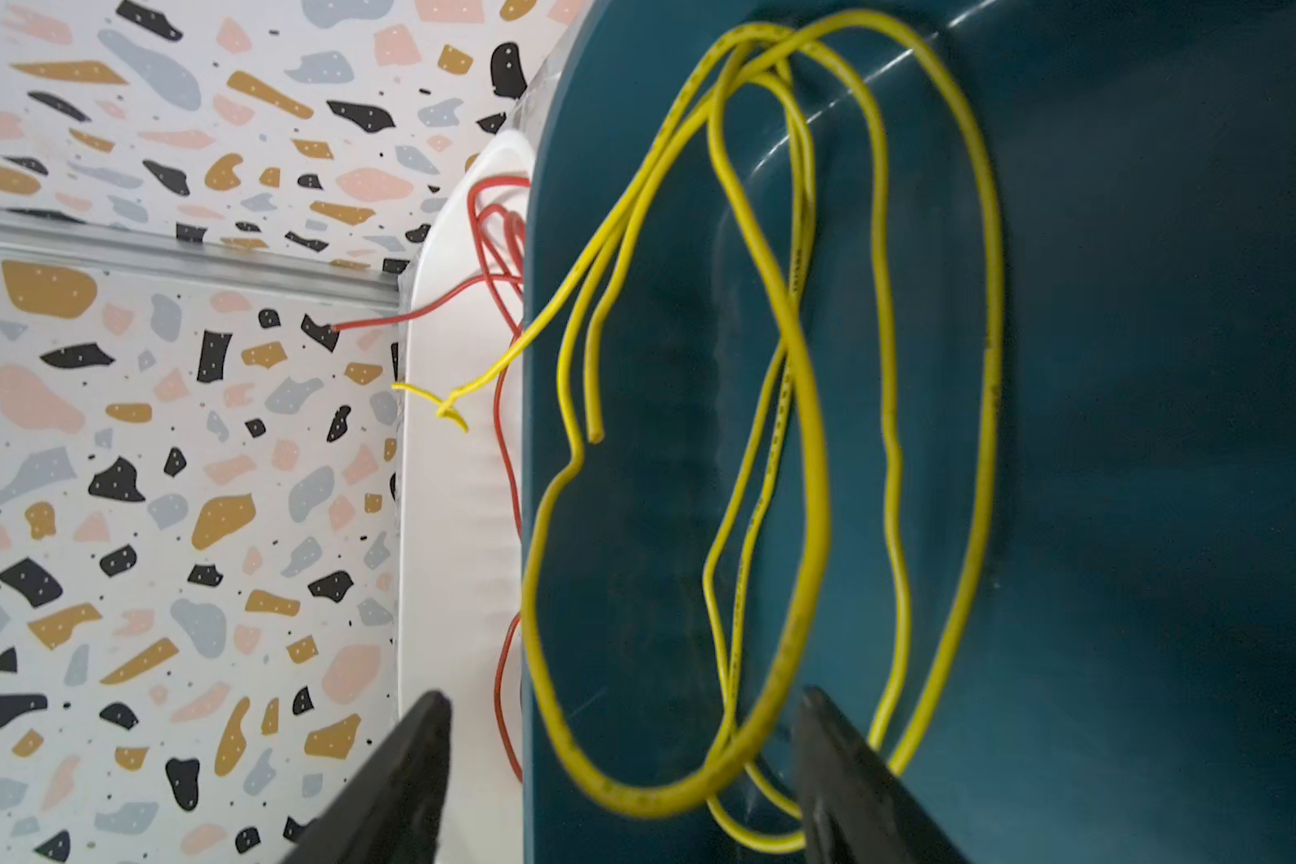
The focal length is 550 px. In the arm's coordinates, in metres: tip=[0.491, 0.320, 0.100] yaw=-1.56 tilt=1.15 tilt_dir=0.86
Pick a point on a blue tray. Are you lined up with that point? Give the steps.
Blue tray: at (1169, 740)
Going straight down, the gripper lands at: (864, 660)
Offset right in the image ≈ 0.052 m
Offset up in the image ≈ -0.002 m
Image right, in the arm's axes = (cos(yaw), sin(yaw)) = (cos(-1.56), sin(-1.56)) = (0.011, -1.000)
Image up, in the arm's axes = (-sin(yaw), cos(yaw)) = (1.000, 0.011)
Move = offset right × image right + offset up × image up = 0.052 × (0.011, -1.000) + (-0.002) × (1.000, 0.011) = (-0.001, -0.052) m
Target = tip + move = (0.491, 0.320) + (-0.001, -0.052) = (0.490, 0.268) m
Distance to move = √((-0.001)² + (-0.052)²) = 0.052 m
Lined up (within 0.02 m)? 0.052 ≥ 0.02, so no
